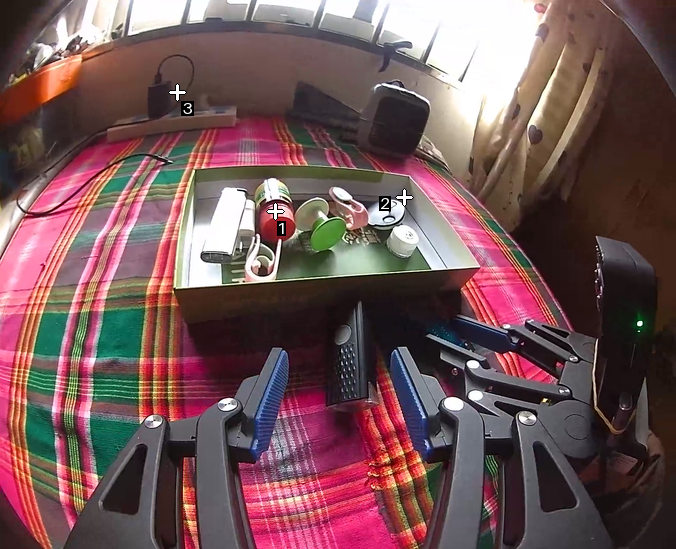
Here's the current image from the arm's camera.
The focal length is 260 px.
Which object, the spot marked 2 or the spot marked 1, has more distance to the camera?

The spot marked 2.

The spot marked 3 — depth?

Approximately 33.8 cm.

